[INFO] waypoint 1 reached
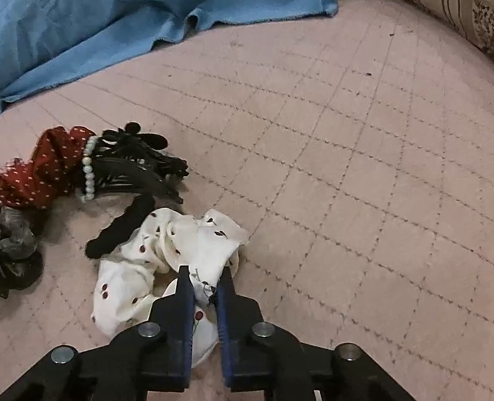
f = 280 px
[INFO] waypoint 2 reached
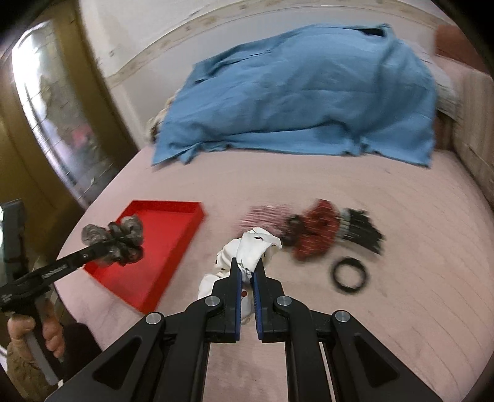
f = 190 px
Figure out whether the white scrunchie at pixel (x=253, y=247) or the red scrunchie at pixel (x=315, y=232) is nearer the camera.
The white scrunchie
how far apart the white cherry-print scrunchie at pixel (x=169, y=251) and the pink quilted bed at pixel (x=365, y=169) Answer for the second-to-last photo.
13.3 centimeters
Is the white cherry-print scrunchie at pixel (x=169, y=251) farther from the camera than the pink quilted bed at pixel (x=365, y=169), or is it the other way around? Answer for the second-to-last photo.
The pink quilted bed
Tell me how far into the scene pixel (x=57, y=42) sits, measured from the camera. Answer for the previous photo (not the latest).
34.5 centimeters
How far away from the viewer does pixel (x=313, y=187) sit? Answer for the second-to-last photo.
17.5 centimeters
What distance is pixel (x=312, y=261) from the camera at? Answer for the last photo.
25.9 centimeters
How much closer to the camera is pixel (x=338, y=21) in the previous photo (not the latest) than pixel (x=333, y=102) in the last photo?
7.8 centimeters
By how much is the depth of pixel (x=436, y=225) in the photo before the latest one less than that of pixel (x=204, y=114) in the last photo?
41.1 centimeters
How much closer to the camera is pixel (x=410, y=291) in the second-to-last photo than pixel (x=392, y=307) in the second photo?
4.2 centimeters
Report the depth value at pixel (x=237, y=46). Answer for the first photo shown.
30.4 centimeters
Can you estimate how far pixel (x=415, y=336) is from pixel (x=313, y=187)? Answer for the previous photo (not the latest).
10.8 centimeters
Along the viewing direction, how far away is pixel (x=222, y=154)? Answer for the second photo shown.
56.8 centimeters
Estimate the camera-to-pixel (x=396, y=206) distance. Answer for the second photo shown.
27.1 centimeters
